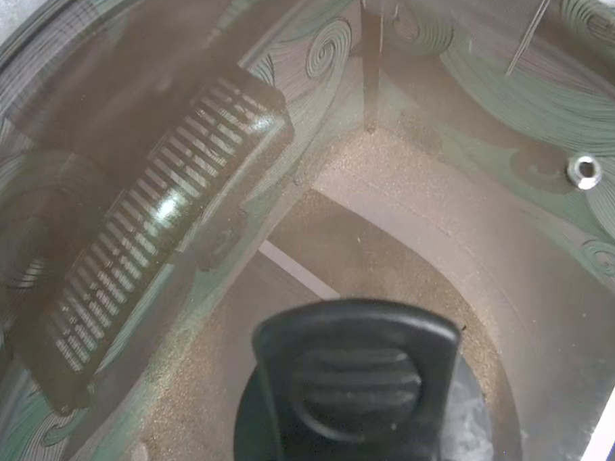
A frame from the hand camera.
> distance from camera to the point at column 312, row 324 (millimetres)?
Roughly 87 millimetres.
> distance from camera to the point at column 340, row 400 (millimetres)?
Roughly 86 millimetres.
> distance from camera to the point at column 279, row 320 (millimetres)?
Roughly 89 millimetres.
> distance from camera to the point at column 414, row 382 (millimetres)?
Roughly 84 millimetres.
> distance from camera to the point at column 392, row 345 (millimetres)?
Roughly 85 millimetres.
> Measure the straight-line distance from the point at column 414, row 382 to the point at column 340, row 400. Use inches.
I'd say 0.6 inches.
